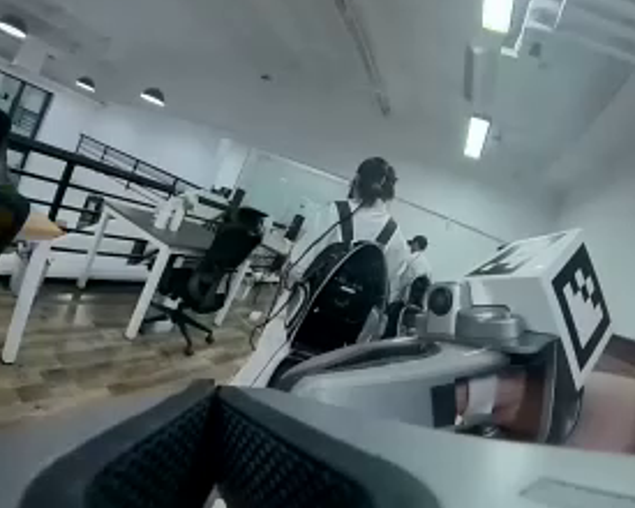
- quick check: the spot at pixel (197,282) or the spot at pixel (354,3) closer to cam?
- the spot at pixel (197,282)
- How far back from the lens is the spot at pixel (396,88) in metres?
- 4.95m
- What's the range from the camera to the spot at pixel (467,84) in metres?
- 2.98m
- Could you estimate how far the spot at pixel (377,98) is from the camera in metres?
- 5.35m
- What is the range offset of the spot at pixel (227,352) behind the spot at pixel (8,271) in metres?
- 0.98m
